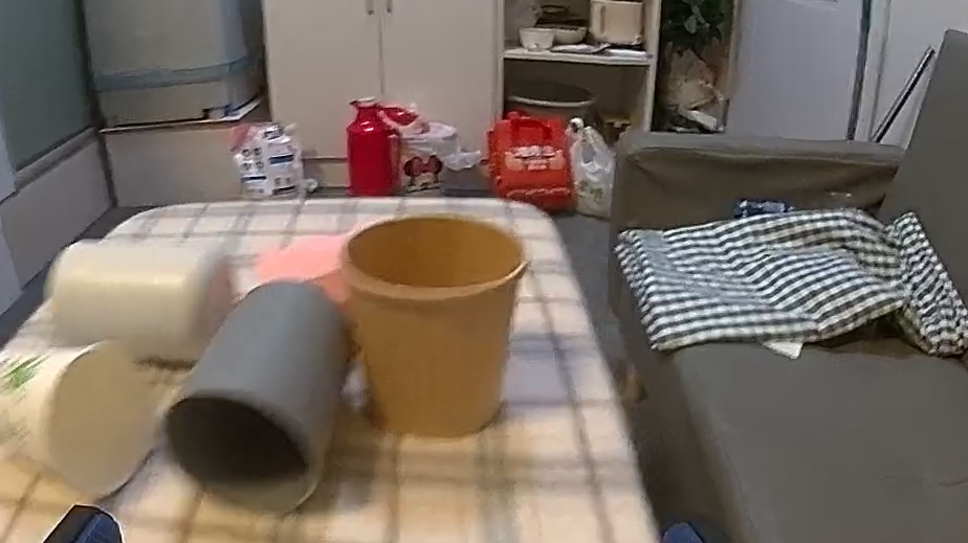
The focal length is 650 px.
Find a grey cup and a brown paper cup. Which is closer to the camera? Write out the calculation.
Grey cup: at (264, 394), depth ≈ 25.0 cm
Brown paper cup: at (436, 321), depth ≈ 27.7 cm
Compare the depths: 25.0 < 27.7
Closer: grey cup
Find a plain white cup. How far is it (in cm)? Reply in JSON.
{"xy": [133, 290], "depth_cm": 34.3}
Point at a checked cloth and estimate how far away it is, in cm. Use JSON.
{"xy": [793, 274], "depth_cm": 77.3}
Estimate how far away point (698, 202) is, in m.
0.984
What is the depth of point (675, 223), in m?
1.009
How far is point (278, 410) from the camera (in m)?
0.248
